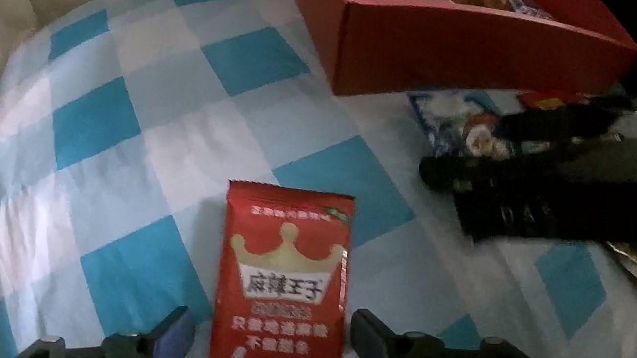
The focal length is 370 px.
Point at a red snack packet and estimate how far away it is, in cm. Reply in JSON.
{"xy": [283, 302], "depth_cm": 14.5}
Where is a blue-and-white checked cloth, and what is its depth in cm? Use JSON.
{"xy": [99, 135], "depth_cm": 19.3}
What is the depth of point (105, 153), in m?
0.189
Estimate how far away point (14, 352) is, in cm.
14.9
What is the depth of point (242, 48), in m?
0.219
